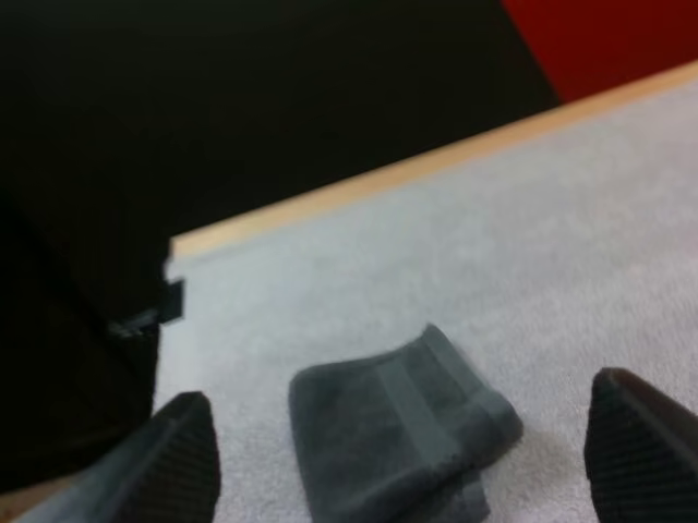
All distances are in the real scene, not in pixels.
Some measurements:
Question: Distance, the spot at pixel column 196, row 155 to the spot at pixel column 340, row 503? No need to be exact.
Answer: The distance separating the spot at pixel column 196, row 155 and the spot at pixel column 340, row 503 is roughly 30 inches.

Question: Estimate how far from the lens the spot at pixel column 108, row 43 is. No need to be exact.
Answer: The camera is separated from the spot at pixel column 108, row 43 by 39 inches.

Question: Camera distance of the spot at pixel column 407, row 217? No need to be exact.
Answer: Seen from the camera, the spot at pixel column 407, row 217 lies at a depth of 29 inches.

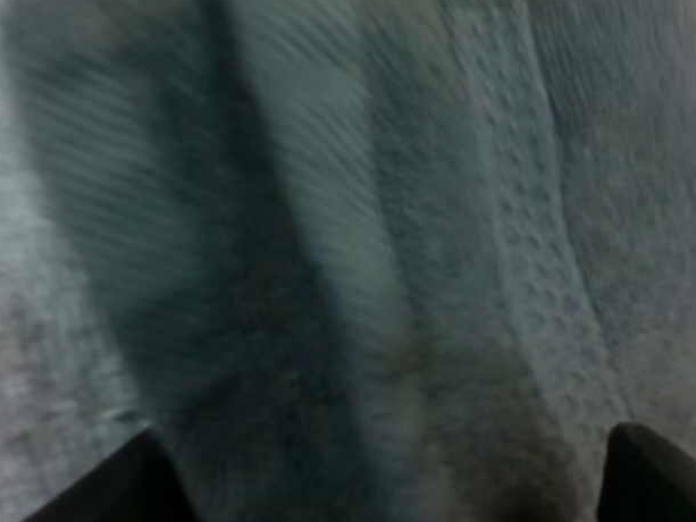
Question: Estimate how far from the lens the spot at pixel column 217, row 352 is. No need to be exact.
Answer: The camera is separated from the spot at pixel column 217, row 352 by 4 inches.

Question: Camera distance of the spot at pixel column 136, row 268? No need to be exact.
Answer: Seen from the camera, the spot at pixel column 136, row 268 lies at a depth of 3 inches.

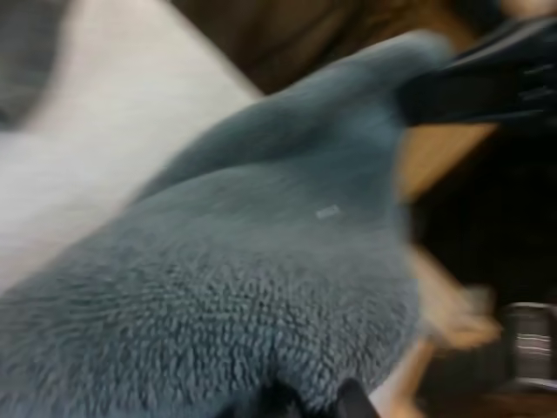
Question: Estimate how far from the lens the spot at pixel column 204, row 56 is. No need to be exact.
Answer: The camera is separated from the spot at pixel column 204, row 56 by 22 inches.

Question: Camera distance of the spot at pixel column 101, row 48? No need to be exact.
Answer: Seen from the camera, the spot at pixel column 101, row 48 lies at a depth of 19 inches.

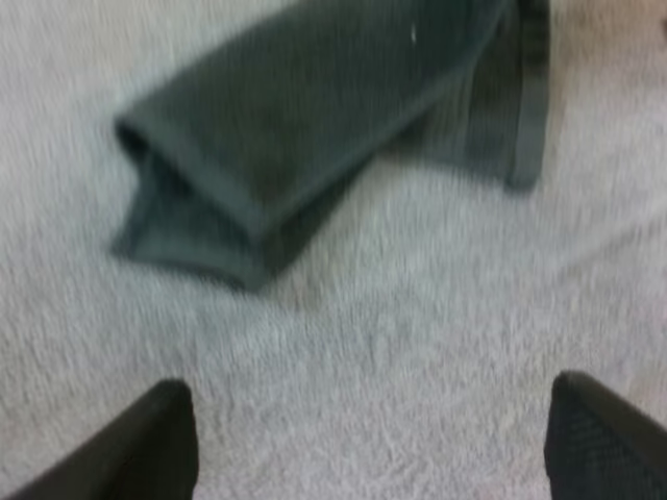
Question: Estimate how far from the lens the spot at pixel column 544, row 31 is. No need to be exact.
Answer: The camera is separated from the spot at pixel column 544, row 31 by 14 inches.

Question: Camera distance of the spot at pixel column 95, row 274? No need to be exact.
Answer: Seen from the camera, the spot at pixel column 95, row 274 lies at a depth of 10 inches.

